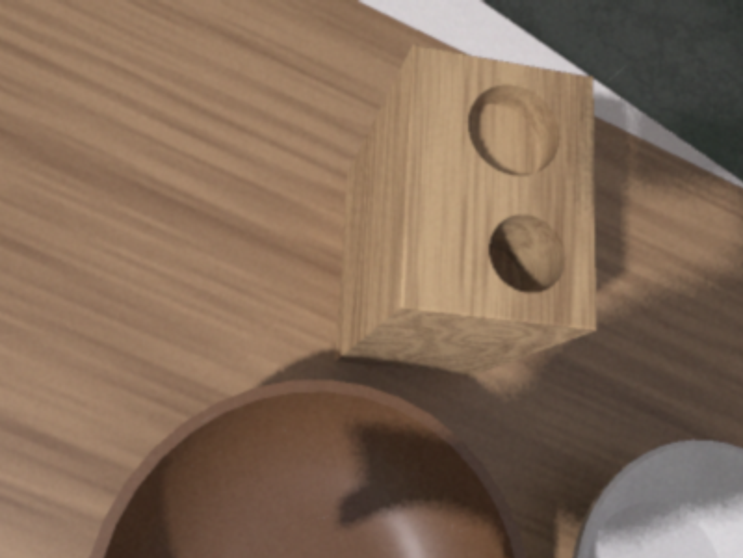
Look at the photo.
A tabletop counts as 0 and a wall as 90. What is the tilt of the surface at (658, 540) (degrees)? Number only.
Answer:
0
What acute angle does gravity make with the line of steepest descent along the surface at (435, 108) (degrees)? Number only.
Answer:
90
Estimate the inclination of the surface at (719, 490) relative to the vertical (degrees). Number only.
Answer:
35
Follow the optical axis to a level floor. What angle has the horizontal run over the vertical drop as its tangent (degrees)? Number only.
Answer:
21
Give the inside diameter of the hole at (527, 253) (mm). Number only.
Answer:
18
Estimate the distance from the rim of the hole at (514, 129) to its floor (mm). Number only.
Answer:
9
